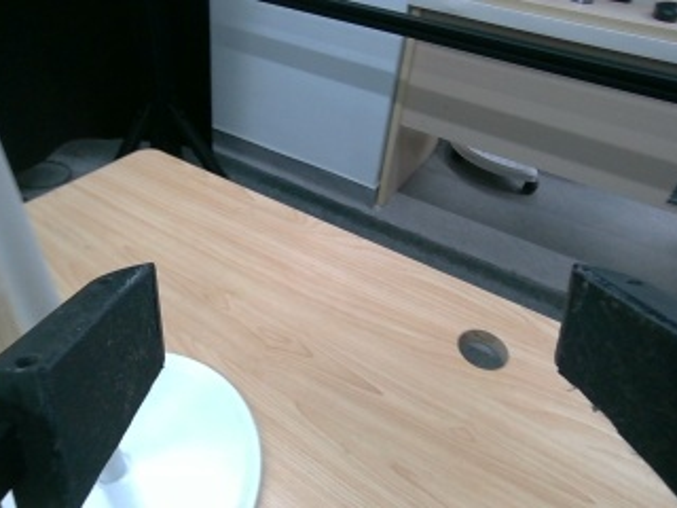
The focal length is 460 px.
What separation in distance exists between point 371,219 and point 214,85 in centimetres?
79.5

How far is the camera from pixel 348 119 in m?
1.545

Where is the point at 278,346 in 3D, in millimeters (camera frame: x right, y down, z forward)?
(-57, 86, 428)

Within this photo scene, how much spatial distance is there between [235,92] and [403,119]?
0.657m

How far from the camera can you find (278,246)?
1.769 feet

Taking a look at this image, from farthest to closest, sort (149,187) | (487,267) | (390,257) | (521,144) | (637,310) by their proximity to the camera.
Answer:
(487,267) → (521,144) → (149,187) → (390,257) → (637,310)

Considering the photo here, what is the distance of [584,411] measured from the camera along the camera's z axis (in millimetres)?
410

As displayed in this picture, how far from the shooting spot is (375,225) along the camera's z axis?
1.599 metres

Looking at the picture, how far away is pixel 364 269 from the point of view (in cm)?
52.3

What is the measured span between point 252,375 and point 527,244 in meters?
1.410

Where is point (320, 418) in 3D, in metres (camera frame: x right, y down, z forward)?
(-0.015, 0.134, 0.376)

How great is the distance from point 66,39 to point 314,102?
32.17 inches

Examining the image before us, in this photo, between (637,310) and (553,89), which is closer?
(637,310)

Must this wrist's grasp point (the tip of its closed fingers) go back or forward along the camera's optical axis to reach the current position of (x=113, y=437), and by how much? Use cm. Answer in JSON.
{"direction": "back", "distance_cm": 3.7}

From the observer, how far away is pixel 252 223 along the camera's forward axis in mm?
568

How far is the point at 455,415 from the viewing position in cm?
39.2

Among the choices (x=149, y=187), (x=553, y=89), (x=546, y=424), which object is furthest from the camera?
(x=553, y=89)

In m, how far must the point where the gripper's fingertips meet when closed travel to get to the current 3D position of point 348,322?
0.353

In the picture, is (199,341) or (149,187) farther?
(149,187)

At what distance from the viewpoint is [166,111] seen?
151.9 cm

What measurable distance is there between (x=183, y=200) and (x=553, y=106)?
1070mm

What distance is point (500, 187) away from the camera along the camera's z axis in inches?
74.40

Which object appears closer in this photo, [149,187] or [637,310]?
[637,310]

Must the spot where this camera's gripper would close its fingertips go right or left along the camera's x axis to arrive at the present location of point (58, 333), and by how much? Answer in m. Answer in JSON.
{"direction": "left", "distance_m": 0.047}

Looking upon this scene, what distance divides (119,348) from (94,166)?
1.842 meters

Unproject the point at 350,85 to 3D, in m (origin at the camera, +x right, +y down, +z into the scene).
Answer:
(0.036, -0.539, 1.472)

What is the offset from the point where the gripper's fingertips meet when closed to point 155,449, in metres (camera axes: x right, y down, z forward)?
(-0.138, 0.136, 0.216)
